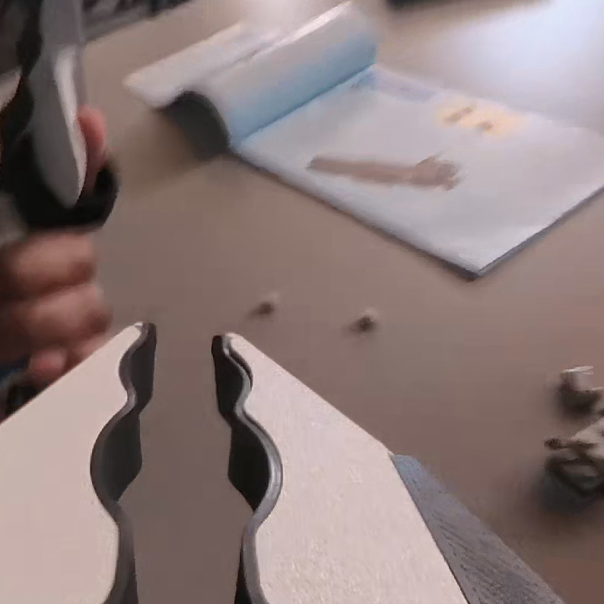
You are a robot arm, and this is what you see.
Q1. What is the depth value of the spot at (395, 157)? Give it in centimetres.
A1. 38.3

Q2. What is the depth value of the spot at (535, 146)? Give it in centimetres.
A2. 37.4

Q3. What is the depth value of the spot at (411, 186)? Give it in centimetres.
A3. 35.9

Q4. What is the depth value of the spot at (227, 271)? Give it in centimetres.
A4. 32.5

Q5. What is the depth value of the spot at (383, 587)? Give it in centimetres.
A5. 7.3

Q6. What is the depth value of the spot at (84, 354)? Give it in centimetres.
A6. 21.1

